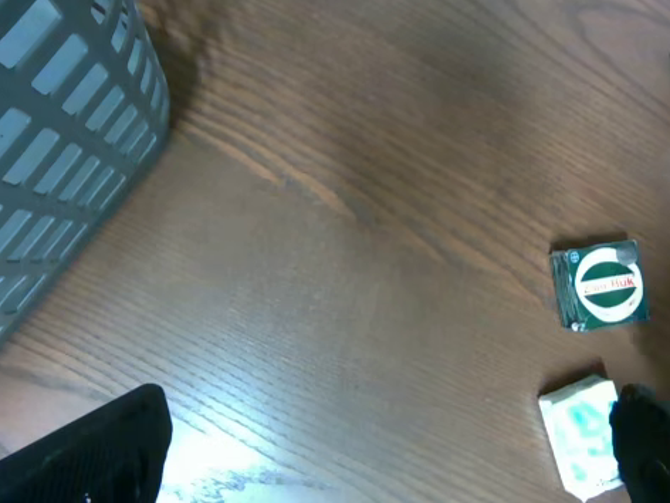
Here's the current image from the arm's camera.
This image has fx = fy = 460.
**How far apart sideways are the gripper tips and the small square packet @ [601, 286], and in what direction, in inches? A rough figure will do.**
right 6

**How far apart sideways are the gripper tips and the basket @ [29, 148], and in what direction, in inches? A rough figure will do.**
left 6

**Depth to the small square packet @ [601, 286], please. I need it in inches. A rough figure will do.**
14

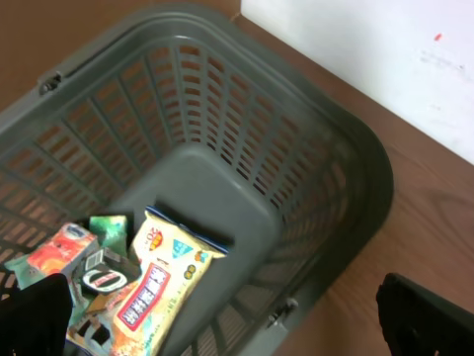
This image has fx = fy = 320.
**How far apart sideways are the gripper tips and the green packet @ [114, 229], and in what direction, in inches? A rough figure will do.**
left 6

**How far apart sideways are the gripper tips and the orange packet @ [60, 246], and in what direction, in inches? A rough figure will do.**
left 8

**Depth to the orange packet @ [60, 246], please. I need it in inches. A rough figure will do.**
16

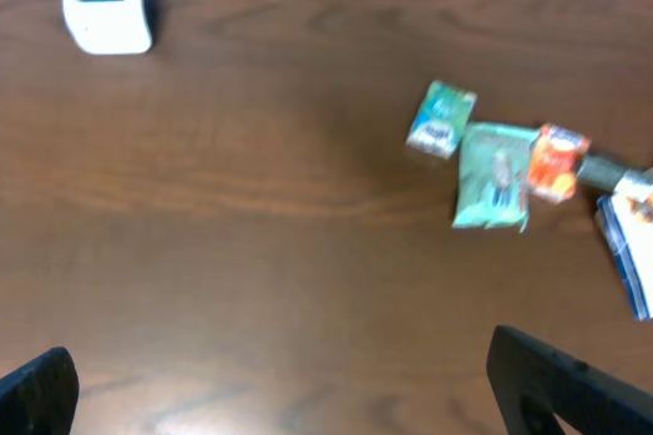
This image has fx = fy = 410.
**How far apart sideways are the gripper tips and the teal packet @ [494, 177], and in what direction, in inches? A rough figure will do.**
right 9

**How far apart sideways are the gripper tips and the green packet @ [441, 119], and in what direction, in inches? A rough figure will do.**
right 8

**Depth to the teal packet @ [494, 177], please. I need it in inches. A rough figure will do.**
17

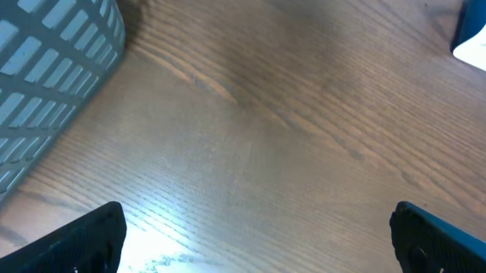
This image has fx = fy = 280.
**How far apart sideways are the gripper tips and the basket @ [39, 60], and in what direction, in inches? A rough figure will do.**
left 6

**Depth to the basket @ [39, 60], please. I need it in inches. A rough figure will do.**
7

